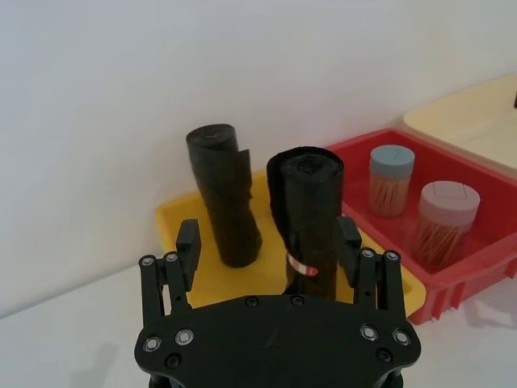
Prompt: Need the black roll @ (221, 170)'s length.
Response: roughly 16.2 cm

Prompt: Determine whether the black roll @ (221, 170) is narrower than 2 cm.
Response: no

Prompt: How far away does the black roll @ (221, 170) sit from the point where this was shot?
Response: roughly 28.8 cm

